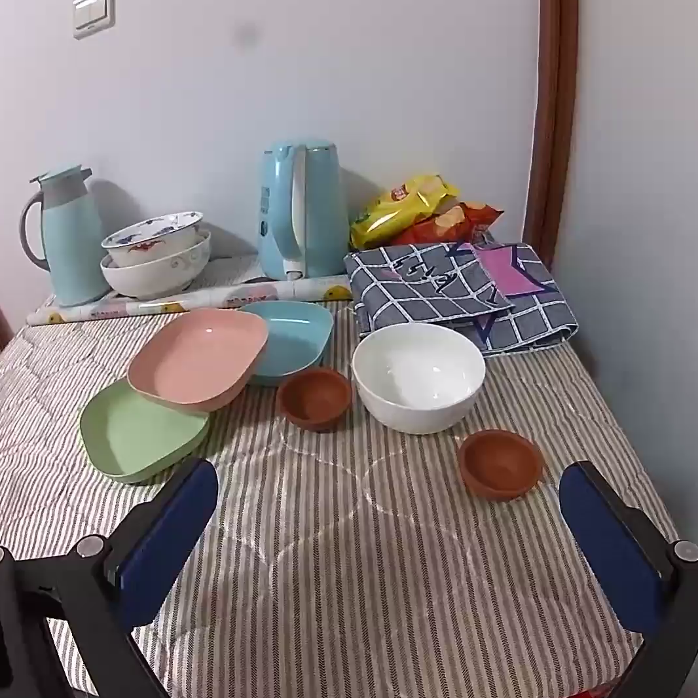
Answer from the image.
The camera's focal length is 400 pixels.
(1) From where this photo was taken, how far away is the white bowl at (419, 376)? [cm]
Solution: about 40.8 centimetres
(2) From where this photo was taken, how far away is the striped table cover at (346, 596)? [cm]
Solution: about 24.9 centimetres
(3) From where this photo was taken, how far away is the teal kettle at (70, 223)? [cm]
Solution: about 48.8 centimetres
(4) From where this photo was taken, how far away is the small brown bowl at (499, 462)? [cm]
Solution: about 33.2 centimetres
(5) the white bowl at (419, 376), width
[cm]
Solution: about 11.8 centimetres
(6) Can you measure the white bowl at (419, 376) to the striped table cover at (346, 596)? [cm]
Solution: about 22.6 centimetres
